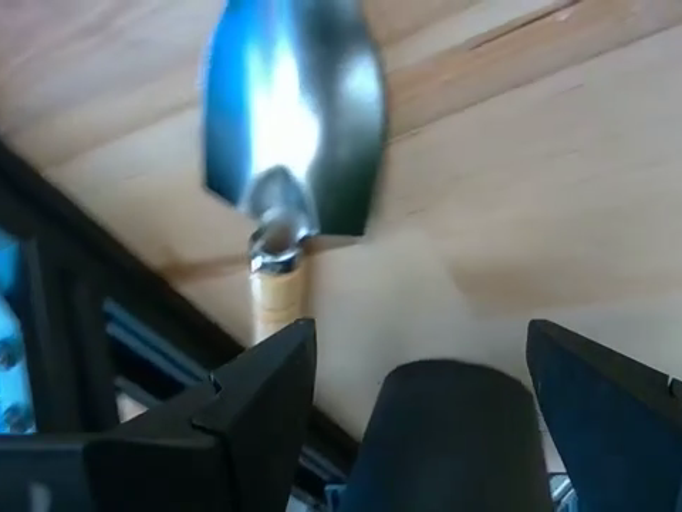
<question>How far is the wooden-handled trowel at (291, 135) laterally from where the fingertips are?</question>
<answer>About 3 cm left, I think.</answer>
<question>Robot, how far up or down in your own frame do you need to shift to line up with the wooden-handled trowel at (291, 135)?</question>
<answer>Looks like 5 cm up.</answer>
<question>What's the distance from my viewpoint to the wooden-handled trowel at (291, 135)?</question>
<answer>About 11 cm.</answer>
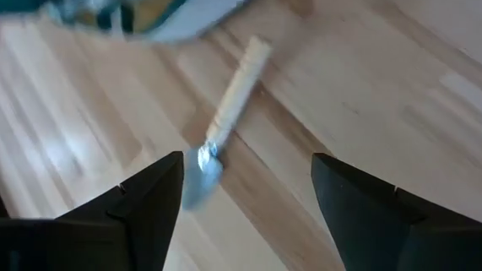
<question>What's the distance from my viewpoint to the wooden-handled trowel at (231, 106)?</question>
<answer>About 22 cm.</answer>
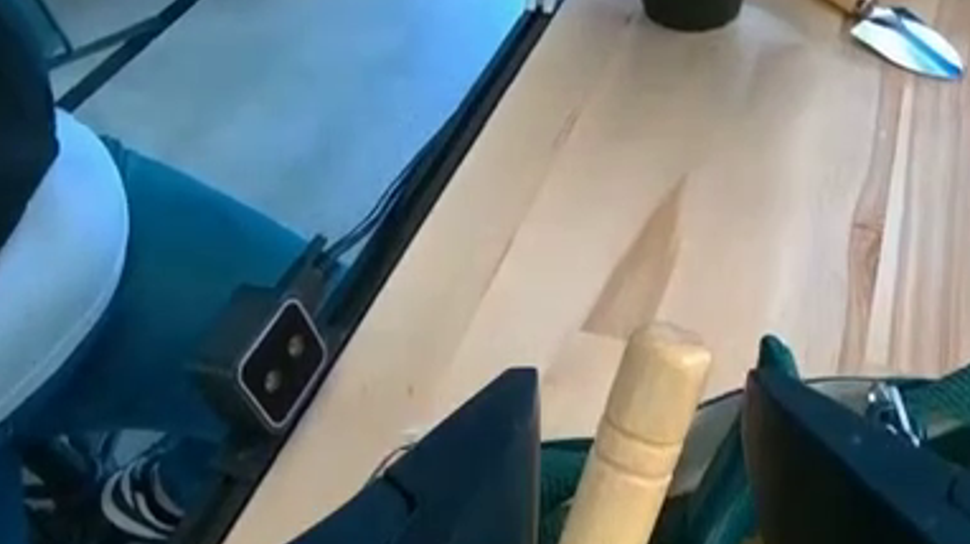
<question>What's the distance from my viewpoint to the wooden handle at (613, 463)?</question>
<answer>About 15 cm.</answer>
